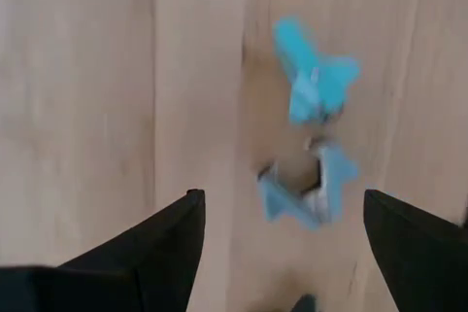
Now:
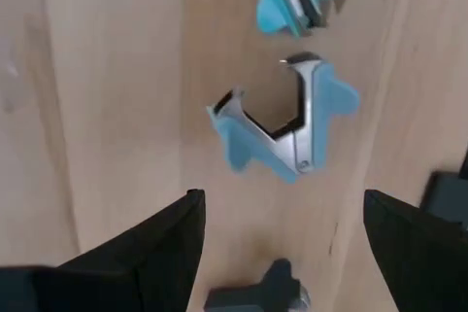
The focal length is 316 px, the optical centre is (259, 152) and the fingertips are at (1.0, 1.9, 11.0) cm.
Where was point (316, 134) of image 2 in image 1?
[330, 194]
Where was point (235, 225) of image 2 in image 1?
[270, 264]
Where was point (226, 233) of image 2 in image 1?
[263, 271]
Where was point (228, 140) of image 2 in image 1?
[266, 198]
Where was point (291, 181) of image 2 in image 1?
[314, 229]
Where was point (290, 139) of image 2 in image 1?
[312, 198]
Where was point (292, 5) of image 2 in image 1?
[312, 106]
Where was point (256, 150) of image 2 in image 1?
[286, 205]
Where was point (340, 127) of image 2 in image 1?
[350, 189]
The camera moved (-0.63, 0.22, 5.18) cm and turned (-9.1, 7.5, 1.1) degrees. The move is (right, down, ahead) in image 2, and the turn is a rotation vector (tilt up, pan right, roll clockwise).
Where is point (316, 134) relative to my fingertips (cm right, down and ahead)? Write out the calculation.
Match in image 1: (330, 194)
Lens distortion: small
Without the rotation = (330, 194) rotated by (9.1, -7.5, -1.1) degrees = (287, 142)
Parallax in x = 287 - 316 = -29 px
Pixels from centre = 287 - 259 = 28 px
Depth = (focal length * move right - pixels from centre * move ahead) / parallax = (316 * (-0.63) - 28 * 5.18) / (-29) = (-199.08 - 145.04) / (-29) = -344.12 / (-29) = 11.9 cm
Right of the camera = (x - centre x) * depth / focal length = (316 - 259) * 11.9 / 316 = 2.1 cm
Down from the camera = (y - centre y) * depth / focal length = (134 - 152) * 11.9 / 316 = -0.7 cm
Offset = (right, down, depth) - fingertips = (2.1, -0.7, 11.9) - (1.0, 1.9, 11.0) = (1.1, -2.6, 0.9) cm
Would closing now pinch that exact spot? no
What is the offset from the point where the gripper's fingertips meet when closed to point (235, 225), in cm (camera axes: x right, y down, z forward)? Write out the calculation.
Match in image 1: (270, 264)
Lens distortion: small
Without the rotation = (270, 264) rotated by (9.1, -7.5, -1.1) degrees = (230, 210)
Parallax in y = 210 - 225 = -15 px
Pixels from centre = 210 - 152 = 58 px
Depth = (focal length * move down - pixels from centre * move ahead) / parallax = (316 * 0.22 - 58 * 5.18) / (-15) = (69.52 - 300.44) / (-15) = -230.92 / (-15) = 15.4 cm
Right of the camera = (x - centre x) * depth / focal length = (235 - 259) * 15.4 / 316 = -1.2 cm
Down from the camera = (y - centre y) * depth / focal length = (225 - 152) * 15.4 / 316 = 3.6 cm
Offset = (right, down, depth) - fingertips = (-1.2, 3.6, 15.4) - (1.0, 1.9, 11.0) = (-2.2, 1.7, 4.4) cm
Would closing now pinch that exact spot? no
